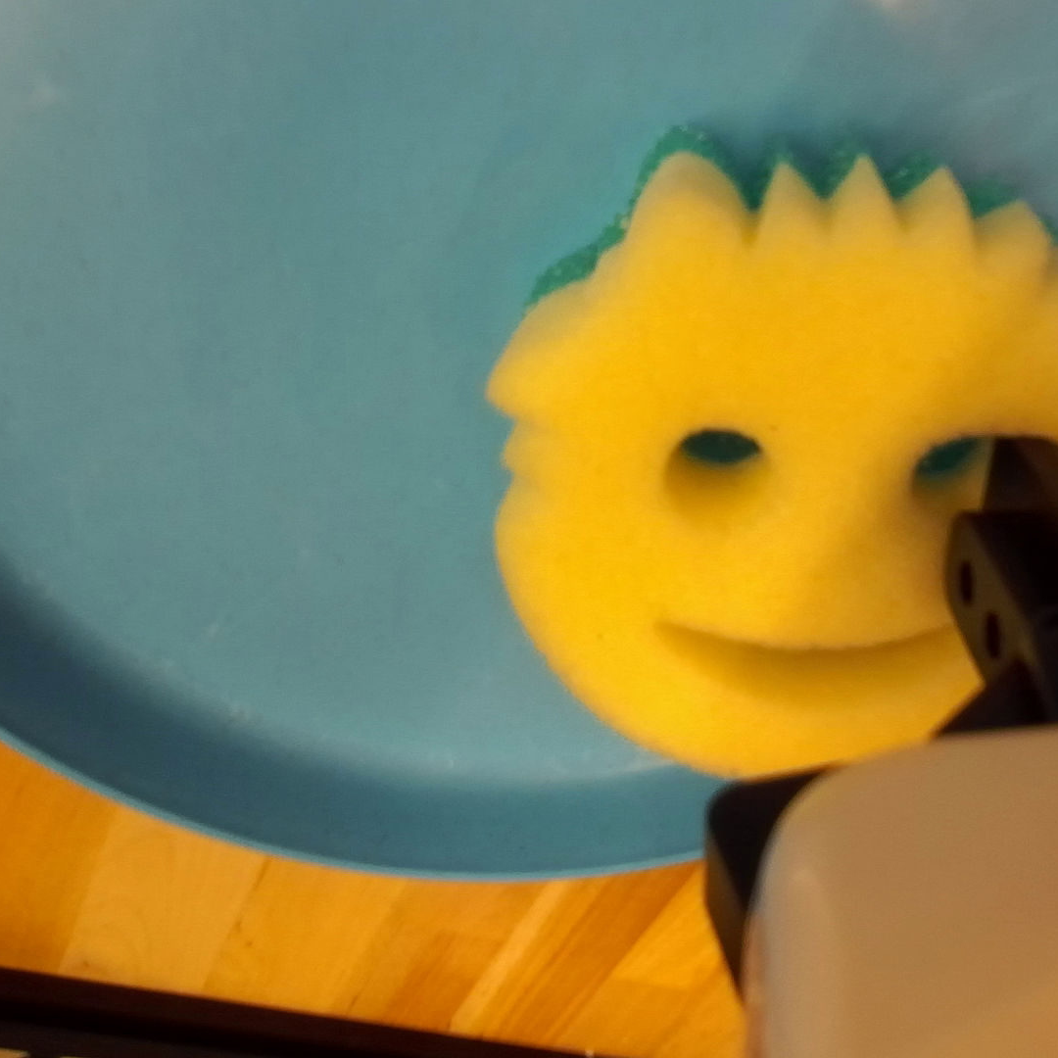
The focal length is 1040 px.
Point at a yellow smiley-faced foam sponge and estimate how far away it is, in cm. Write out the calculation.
Position in the image: (755, 383)
Opposite edges: (601, 717), (961, 188)
Apparent size = sqrt((961 - 601)^2 + (717 - 188)^2) = 640 px
True size: about 9.5 cm
Distance = focal length * true size / apparent size = 1040 * 9.5 / 640 = 15.4 cm
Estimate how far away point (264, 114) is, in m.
0.152
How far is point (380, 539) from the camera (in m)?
0.198
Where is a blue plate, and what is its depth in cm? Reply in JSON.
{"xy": [134, 244], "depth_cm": 16.1}
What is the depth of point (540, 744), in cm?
22.5
